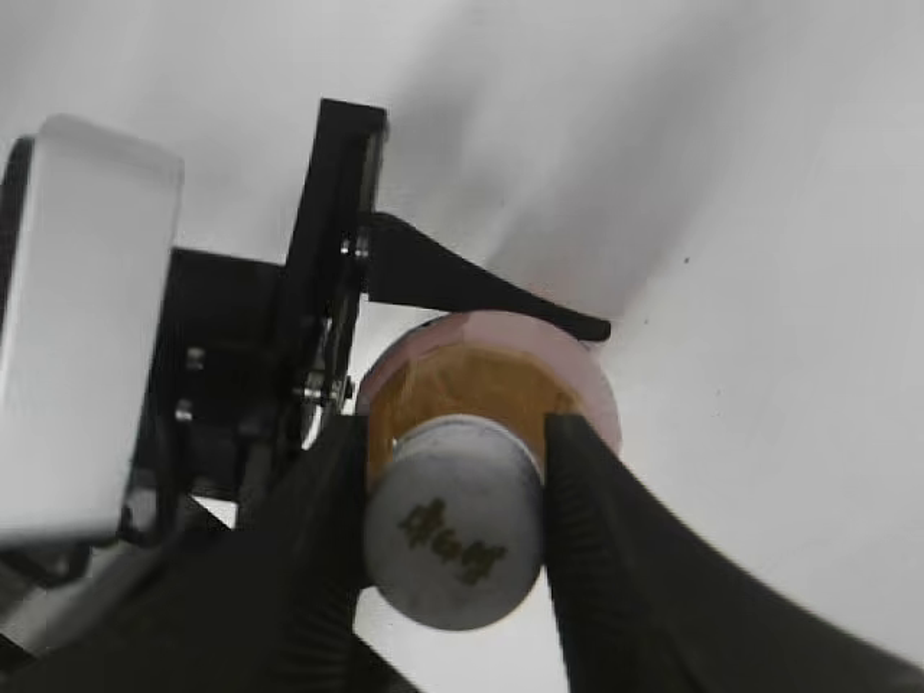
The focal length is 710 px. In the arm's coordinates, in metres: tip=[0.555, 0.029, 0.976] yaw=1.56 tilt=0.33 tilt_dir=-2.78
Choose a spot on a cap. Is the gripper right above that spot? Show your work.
Cap: at (454, 520)
Going straight down, the gripper lands at: (458, 468)
Offset right in the picture ~ 0.001 m
Offset up in the picture ~ -0.001 m
Picture right, in the arm's axes = (cos(yaw), sin(yaw)) = (cos(1.56), sin(1.56)) = (0.011, 1.000)
Picture up, in the arm's axes = (-sin(yaw), cos(yaw)) = (-1.000, 0.011)
Move = offset right * picture right + offset up * picture up = 0.001 * (0.011, 1.000) + (-0.001) * (-1.000, 0.011) = (0.001, 0.001) m
New position = tip + move = (0.555, 0.029) + (0.001, 0.001) = (0.556, 0.030) m
Length of the move = sqrt(0.001**2 + 0.001**2) = 0.001 m
Lined up (within 0.02 m)? 0.001 < 0.02, so yes
